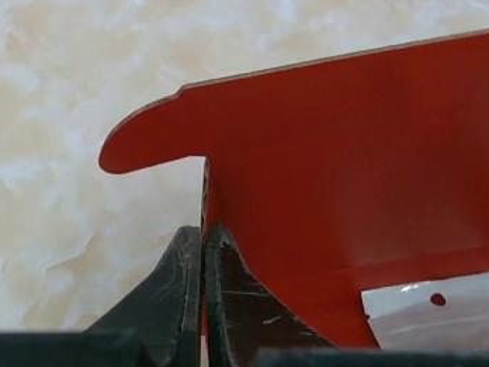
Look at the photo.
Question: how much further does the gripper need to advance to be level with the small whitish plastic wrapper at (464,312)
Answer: 14 millimeters

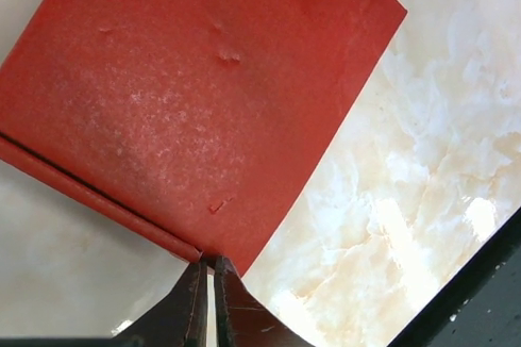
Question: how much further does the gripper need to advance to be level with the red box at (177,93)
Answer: 31 millimeters

